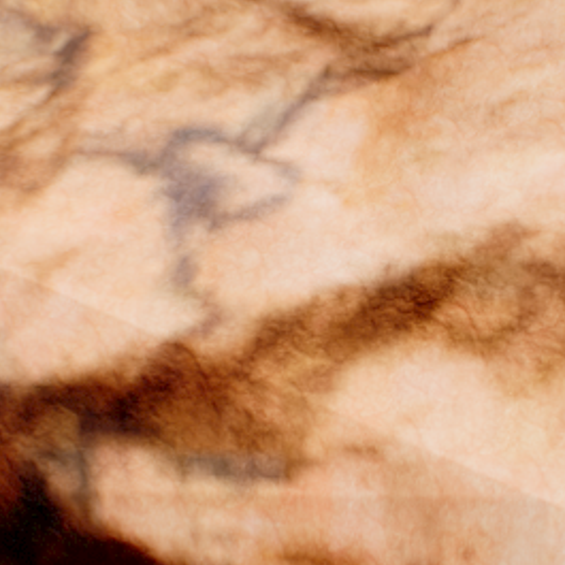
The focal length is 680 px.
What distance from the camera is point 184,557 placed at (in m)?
2.24

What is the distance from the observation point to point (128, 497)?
228 cm

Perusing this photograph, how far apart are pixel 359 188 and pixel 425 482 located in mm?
1138

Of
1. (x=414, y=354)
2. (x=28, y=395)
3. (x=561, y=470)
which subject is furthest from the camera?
(x=28, y=395)

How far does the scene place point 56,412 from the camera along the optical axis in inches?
93.7

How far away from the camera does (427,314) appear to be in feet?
7.02

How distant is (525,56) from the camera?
9.12ft

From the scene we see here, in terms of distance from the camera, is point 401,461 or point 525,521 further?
point 401,461

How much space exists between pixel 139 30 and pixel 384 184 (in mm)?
1386

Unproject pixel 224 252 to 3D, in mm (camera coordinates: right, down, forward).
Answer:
(-169, -85, 2385)

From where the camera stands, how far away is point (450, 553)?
185 cm

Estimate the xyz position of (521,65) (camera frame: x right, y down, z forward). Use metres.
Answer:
(0.98, -0.87, 2.76)

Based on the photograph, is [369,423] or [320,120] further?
[320,120]

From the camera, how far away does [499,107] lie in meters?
2.67

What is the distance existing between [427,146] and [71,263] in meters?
1.34

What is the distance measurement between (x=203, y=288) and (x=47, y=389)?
0.61m

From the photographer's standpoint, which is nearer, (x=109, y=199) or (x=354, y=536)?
(x=354, y=536)

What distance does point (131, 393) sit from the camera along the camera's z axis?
7.41 feet

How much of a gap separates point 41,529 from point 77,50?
6.35 feet

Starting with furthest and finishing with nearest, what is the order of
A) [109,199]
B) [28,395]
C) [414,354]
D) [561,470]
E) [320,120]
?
[320,120] → [109,199] → [28,395] → [414,354] → [561,470]

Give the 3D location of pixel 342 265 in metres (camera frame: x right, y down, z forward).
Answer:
(0.21, -0.05, 2.30)

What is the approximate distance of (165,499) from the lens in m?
2.23

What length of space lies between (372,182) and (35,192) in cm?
117
